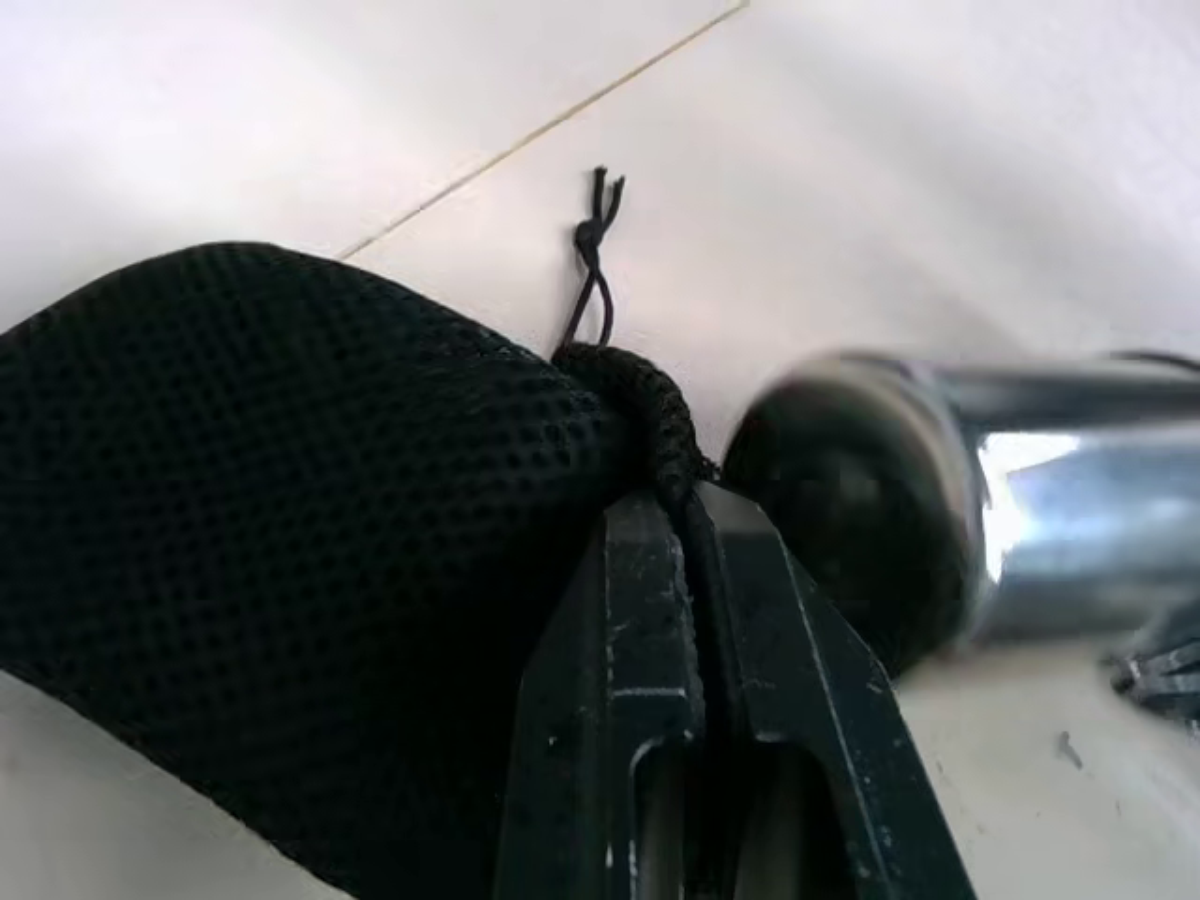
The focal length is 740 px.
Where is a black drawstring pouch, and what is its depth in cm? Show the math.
Pixel: (302, 501)
Edges: (167, 769), (407, 292)
Apparent span = sqrt((407 - 167)**2 + (769 - 292)**2) = 534 px
Real span ~ 7.5 cm
Depth = focal length * real span / apparent span = 740 * 7.5 / 534 = 10.4 cm
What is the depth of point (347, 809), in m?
0.092
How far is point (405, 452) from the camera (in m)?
0.097
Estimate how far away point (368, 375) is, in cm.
10.4
